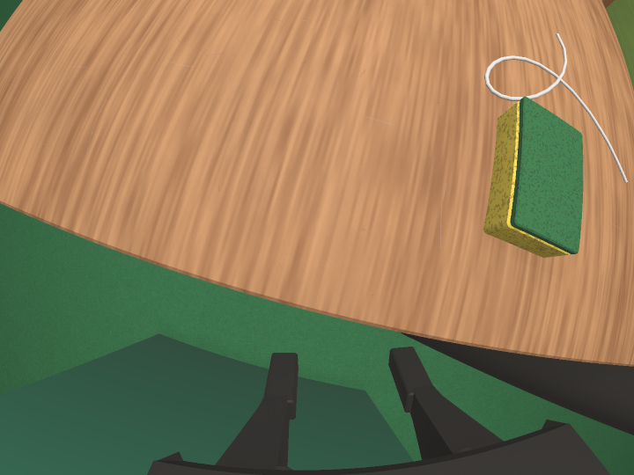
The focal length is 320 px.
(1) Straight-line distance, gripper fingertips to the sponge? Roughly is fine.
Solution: ~14 centimeters
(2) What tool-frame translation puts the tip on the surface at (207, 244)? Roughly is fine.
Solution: Left 7 centimeters, then up 3 centimeters, then forward 6 centimeters
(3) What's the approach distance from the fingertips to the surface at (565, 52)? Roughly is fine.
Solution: ~14 centimeters
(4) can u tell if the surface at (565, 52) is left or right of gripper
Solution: Right
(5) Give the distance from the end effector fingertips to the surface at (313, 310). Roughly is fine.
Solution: ~5 centimeters
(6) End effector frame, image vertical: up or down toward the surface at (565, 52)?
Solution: Up
